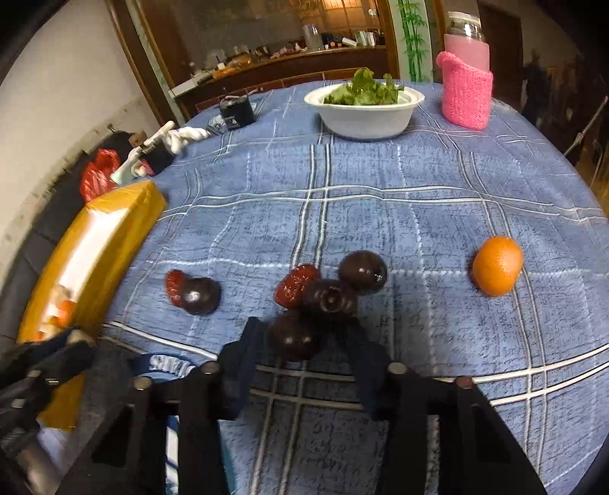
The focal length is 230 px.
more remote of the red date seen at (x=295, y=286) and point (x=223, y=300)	Point (x=223, y=300)
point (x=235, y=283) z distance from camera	0.16 m
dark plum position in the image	(x=295, y=339)
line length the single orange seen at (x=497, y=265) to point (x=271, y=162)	0.22 m
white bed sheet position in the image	Not in the image
